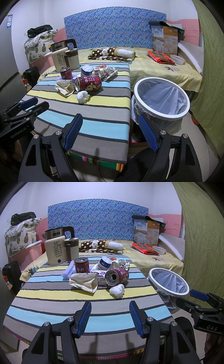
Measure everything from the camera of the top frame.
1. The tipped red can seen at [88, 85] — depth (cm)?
It's roughly 27.8cm from the lens.
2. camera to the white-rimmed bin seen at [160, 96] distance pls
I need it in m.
That's 0.379m.
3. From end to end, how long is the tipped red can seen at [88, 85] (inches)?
Roughly 3.8in at its longest.
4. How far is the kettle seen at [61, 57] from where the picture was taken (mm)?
It's roughly 484mm from the lens.
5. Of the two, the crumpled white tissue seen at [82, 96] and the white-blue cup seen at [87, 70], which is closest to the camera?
The crumpled white tissue, it seems.
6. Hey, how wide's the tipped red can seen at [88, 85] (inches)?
I'd put it at 2.0in.
